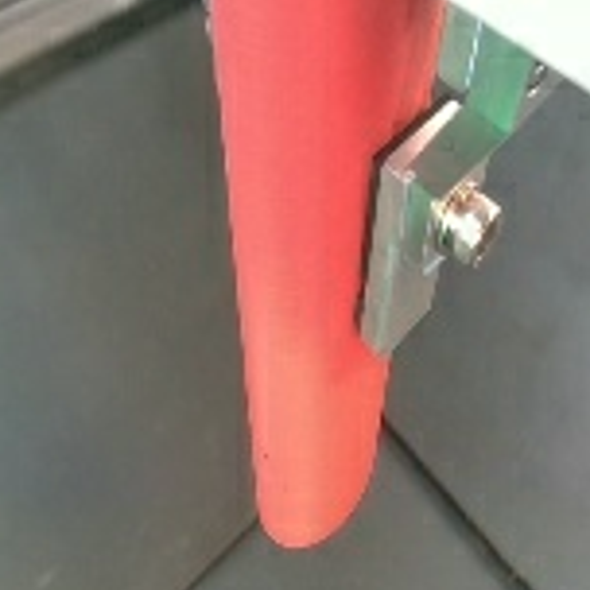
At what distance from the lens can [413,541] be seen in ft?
1.176

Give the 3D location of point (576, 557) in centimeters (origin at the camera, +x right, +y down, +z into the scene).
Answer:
(15.5, 10.8, 32.7)

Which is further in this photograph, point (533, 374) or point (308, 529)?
point (533, 374)

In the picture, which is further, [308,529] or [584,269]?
[584,269]

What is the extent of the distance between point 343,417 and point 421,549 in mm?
222

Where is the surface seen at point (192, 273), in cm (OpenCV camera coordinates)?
(-5.6, -0.8, 33.2)

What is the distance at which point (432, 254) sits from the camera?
0.124 metres

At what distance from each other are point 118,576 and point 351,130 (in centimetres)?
25.9

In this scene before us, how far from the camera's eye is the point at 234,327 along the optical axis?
0.346m

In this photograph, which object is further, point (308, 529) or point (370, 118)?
point (308, 529)

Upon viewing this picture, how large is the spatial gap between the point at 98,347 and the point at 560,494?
0.258 m

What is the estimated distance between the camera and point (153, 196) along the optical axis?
32.0cm

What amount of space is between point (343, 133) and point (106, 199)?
22.2cm

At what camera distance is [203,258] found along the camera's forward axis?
1.101 ft

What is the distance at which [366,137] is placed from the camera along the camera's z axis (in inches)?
4.51

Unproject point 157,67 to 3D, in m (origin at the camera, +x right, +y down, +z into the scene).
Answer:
(-0.072, -0.088, 0.323)

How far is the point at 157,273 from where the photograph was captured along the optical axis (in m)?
0.321

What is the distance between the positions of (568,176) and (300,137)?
29.0cm

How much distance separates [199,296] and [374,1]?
9.69 inches

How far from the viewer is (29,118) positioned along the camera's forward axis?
0.291 meters

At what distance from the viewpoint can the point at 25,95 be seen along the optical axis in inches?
11.54

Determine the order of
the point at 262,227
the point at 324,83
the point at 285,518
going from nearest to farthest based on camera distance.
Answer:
the point at 324,83 → the point at 262,227 → the point at 285,518

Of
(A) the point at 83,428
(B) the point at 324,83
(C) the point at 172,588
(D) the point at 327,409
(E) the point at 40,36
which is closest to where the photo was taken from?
(B) the point at 324,83
